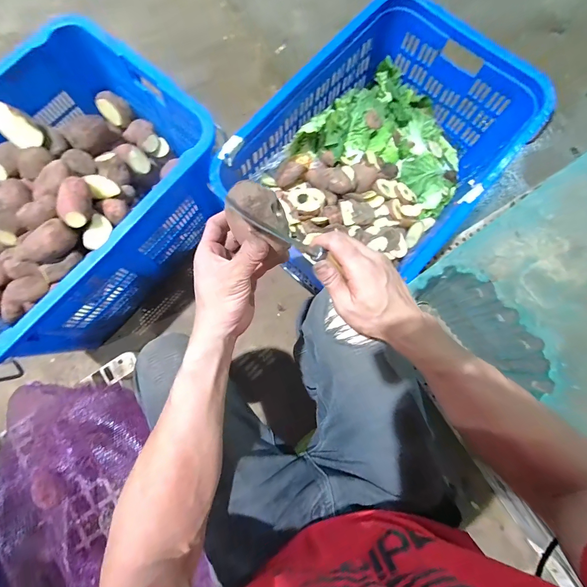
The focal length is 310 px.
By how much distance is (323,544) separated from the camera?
369mm

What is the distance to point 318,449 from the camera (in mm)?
493

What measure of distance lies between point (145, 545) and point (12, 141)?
0.861 meters

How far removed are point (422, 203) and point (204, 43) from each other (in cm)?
99.2

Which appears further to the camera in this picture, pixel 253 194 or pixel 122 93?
pixel 122 93

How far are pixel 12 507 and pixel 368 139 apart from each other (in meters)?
1.147

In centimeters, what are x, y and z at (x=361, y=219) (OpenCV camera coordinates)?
(15.7, -17.2, 71.8)

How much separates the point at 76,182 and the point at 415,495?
0.845 m

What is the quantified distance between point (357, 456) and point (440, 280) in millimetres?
308

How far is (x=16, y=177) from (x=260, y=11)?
91.6cm

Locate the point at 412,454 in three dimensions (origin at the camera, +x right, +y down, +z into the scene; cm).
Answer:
(16.1, 21.8, 42.2)

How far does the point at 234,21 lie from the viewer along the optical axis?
106.4 cm

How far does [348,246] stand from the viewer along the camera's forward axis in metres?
0.322

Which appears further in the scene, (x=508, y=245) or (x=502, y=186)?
(x=502, y=186)

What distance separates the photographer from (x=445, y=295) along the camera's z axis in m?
0.553

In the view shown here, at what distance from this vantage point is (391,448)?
415mm

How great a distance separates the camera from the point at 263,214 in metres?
0.314

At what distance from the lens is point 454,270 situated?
0.492m

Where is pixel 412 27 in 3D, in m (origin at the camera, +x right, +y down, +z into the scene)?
(0.283, -0.637, 0.739)

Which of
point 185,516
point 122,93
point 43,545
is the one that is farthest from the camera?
point 122,93

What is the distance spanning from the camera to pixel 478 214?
39.70 inches

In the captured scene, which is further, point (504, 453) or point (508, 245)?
point (508, 245)

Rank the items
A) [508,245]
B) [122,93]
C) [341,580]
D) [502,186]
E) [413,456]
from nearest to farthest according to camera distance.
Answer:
[341,580] → [413,456] → [508,245] → [122,93] → [502,186]
